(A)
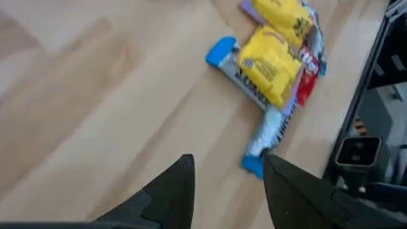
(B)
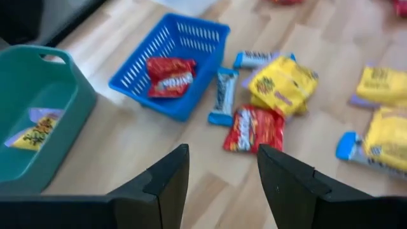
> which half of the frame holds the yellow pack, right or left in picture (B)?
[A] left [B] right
B
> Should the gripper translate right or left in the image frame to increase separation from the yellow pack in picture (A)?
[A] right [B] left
B
